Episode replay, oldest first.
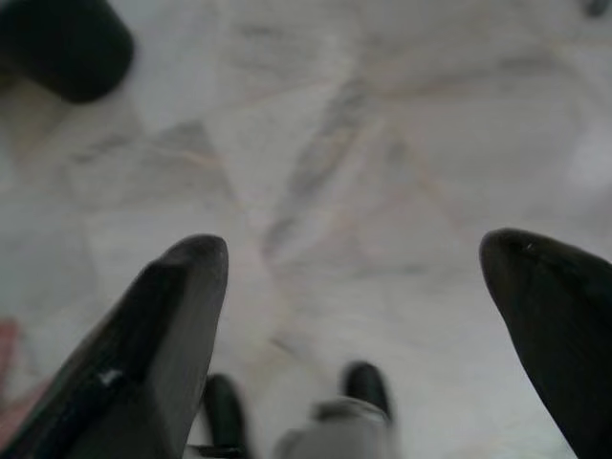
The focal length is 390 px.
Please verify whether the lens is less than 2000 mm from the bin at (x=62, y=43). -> Yes
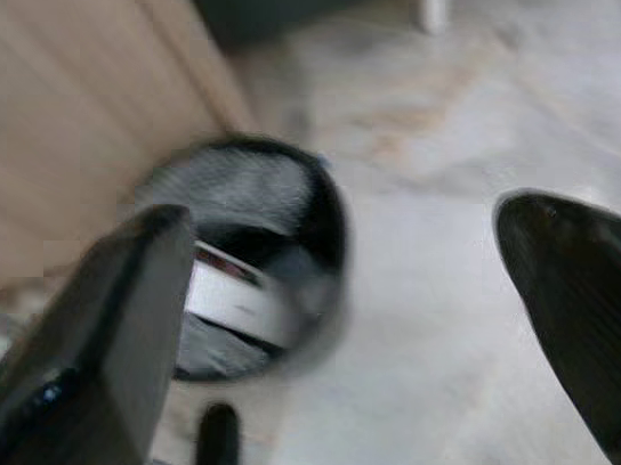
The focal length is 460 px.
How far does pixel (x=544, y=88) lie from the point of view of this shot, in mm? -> 818 mm
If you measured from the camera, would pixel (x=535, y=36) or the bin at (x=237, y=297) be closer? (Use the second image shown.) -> The bin at (x=237, y=297)
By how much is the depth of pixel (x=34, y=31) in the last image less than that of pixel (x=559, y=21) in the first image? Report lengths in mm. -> 424 mm
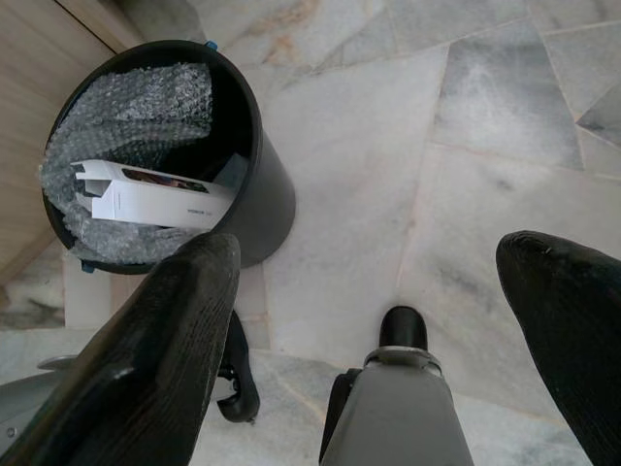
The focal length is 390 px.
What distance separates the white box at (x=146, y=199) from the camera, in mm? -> 521 mm
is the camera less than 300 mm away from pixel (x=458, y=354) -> No
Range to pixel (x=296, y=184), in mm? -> 719 mm
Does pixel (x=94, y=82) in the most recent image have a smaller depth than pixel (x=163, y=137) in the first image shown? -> Yes
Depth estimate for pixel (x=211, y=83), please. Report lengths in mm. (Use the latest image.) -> 506 mm
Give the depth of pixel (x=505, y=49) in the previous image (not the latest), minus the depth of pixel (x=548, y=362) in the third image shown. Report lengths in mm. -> 766 mm
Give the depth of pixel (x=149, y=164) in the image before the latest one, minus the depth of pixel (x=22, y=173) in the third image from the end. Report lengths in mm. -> -294 mm
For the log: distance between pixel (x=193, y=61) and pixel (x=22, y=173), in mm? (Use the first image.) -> 471 mm
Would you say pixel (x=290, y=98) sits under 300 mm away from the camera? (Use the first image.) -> No
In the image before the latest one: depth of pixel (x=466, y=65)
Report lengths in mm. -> 849 mm
